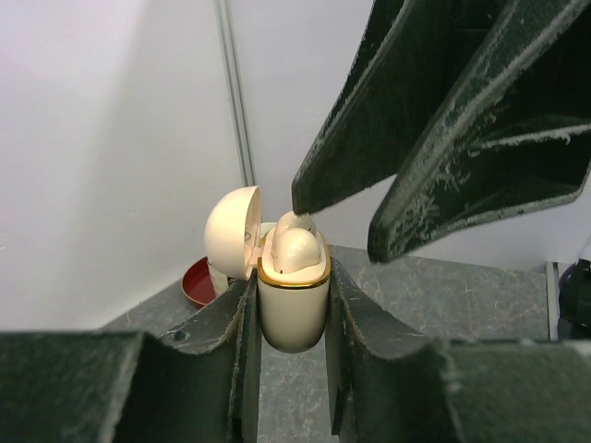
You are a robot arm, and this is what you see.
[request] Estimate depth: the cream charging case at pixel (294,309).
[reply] ~4.5 in
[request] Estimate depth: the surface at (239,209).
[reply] ~4.8 in
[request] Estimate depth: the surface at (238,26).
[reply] ~34.8 in
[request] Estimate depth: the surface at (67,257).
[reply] ~25.5 in
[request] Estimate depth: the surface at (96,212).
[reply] ~26.9 in
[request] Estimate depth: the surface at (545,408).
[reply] ~1.2 in
